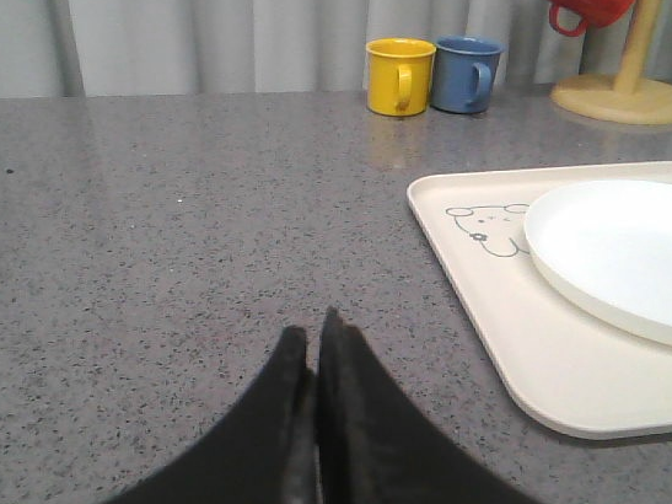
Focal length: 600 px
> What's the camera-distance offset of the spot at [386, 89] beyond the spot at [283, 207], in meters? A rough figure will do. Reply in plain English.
The difference in camera distance, the spot at [386, 89] minus the spot at [283, 207], is 0.17 m.
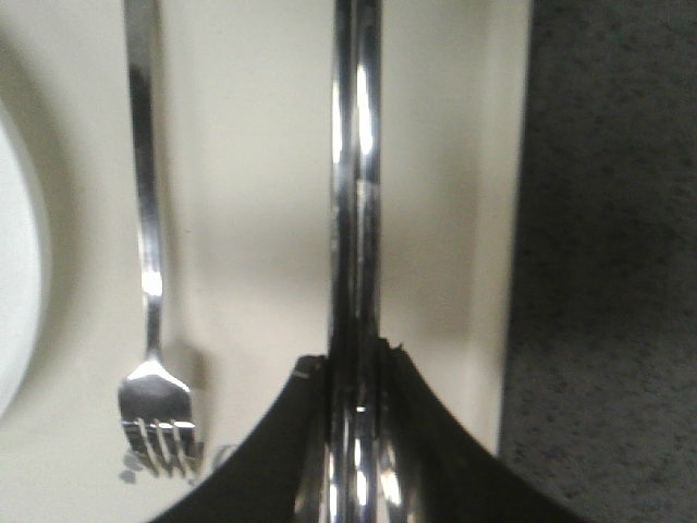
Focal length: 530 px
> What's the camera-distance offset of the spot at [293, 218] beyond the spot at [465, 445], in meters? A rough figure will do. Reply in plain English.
The difference in camera distance, the spot at [293, 218] minus the spot at [465, 445], is 0.10 m.
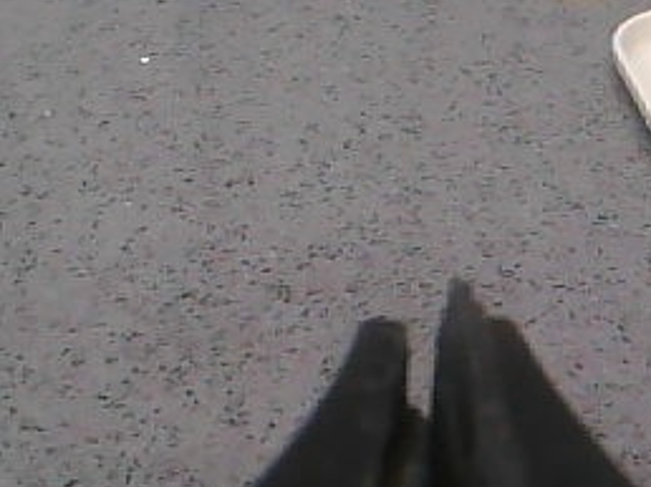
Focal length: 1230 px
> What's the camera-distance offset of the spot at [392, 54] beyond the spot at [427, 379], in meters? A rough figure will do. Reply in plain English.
The difference in camera distance, the spot at [392, 54] minus the spot at [427, 379], is 0.15 m.
